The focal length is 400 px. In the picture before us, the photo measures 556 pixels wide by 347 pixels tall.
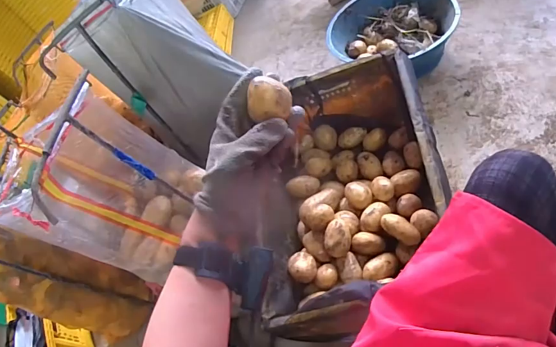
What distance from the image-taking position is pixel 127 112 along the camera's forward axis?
116.3cm

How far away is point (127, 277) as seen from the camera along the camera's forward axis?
46.41 inches

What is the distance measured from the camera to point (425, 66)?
1.03m

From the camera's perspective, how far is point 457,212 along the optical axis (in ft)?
1.49

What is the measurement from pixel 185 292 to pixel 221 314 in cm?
4.5

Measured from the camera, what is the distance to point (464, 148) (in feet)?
3.13

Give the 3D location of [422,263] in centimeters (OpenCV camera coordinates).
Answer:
(18.1, 11.3, 46.5)

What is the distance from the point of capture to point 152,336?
37.1 centimetres

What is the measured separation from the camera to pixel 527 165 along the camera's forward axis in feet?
1.33

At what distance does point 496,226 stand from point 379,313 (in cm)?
18.5

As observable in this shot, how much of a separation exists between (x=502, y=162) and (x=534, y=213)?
75mm

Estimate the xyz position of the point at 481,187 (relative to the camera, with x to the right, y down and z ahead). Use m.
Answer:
(0.244, 0.012, 0.433)

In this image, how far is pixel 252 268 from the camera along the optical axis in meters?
0.42

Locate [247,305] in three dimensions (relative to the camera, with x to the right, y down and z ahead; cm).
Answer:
(-3.7, 13.9, 41.1)

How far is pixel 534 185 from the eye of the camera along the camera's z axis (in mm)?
393
